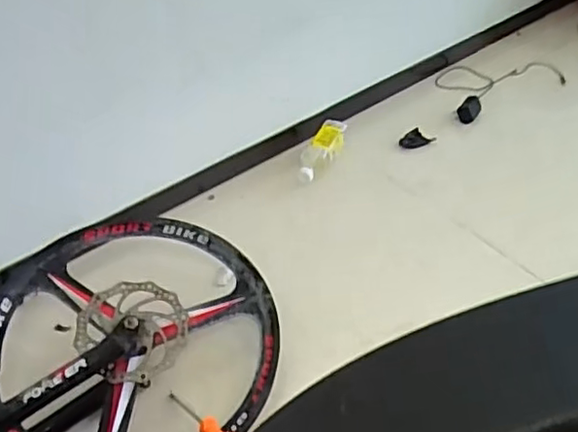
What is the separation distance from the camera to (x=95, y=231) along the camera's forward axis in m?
0.994

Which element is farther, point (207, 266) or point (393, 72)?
point (393, 72)

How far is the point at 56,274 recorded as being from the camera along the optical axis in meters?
0.979

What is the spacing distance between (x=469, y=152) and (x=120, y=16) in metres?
0.882

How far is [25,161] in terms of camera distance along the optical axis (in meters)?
0.989

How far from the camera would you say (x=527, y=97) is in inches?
56.27

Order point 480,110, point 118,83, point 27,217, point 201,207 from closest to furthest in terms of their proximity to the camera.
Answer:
1. point 118,83
2. point 27,217
3. point 201,207
4. point 480,110

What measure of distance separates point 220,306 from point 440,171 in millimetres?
619

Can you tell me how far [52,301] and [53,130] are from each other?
283mm

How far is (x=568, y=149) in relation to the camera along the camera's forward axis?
133.8 cm

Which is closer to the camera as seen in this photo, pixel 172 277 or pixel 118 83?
pixel 118 83

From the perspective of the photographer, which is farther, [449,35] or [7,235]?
[449,35]

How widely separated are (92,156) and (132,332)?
1.036 feet

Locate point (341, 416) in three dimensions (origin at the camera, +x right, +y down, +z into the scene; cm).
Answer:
(1.5, 5.6, 17.5)

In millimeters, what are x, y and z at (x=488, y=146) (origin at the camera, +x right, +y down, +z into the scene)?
(438, -154, 1383)

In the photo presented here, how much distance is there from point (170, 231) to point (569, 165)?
0.842 metres

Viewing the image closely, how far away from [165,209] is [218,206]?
0.102m

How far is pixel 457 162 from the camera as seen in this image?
1.356 m

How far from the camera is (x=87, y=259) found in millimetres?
1142

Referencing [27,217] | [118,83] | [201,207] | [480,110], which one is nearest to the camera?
[118,83]

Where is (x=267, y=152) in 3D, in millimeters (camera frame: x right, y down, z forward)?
(-44, -132, 1343)

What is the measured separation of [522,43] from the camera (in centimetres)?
158.0

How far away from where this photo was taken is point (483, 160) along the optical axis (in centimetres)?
136.2
